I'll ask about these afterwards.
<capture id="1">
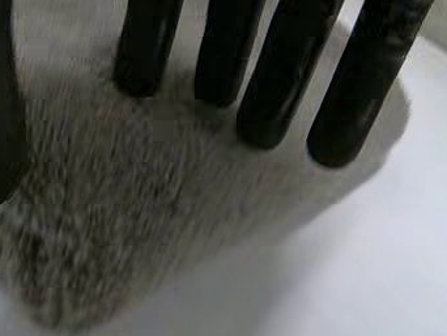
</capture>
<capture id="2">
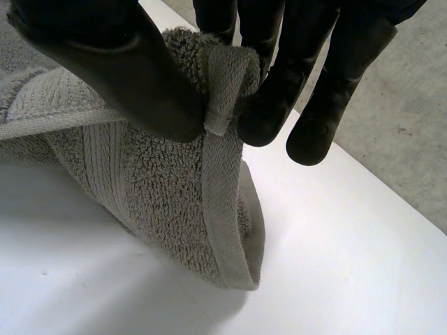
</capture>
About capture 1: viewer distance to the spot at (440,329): 8.0 inches
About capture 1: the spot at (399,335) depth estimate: 7.4 inches
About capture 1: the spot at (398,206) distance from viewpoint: 10.5 inches
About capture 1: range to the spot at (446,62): 23.8 inches
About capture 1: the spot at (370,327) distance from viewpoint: 7.2 inches
